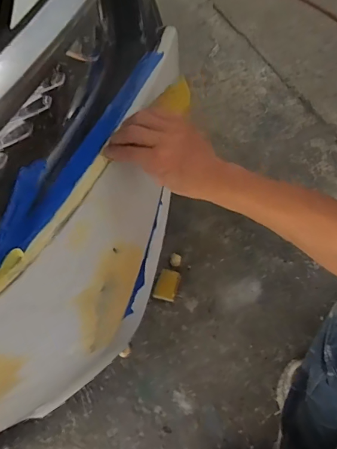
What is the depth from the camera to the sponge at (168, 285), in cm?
96.2
